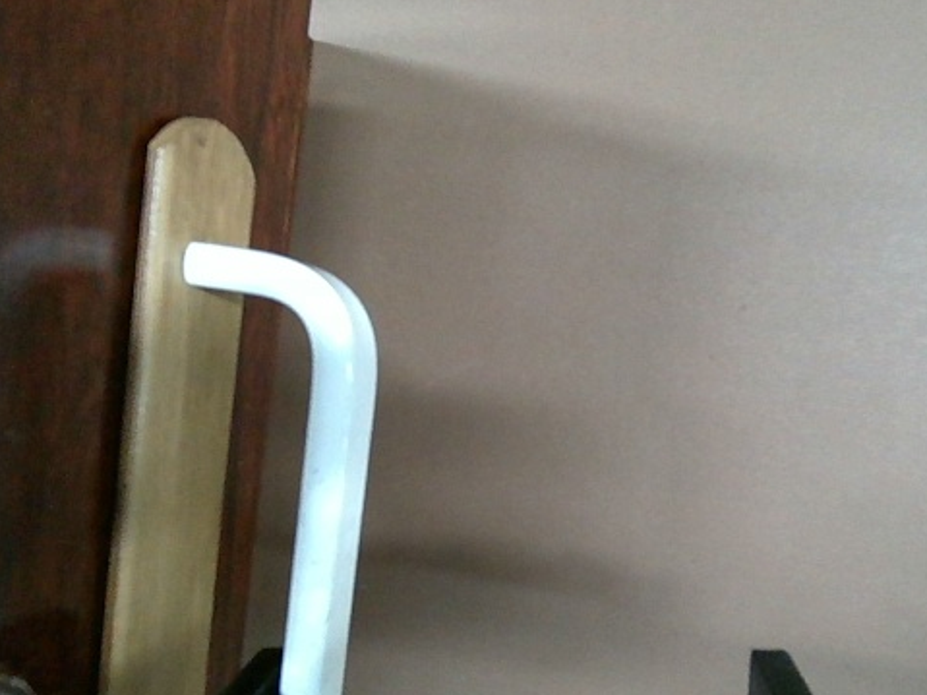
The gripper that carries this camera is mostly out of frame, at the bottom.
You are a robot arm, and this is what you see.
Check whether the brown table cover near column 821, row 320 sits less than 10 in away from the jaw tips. Yes
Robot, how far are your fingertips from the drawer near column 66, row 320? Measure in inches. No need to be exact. 4
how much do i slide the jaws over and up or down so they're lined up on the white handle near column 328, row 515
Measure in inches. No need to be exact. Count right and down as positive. [-1, -2]
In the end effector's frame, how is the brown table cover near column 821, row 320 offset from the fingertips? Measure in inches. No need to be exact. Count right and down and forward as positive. [4, -3, 4]
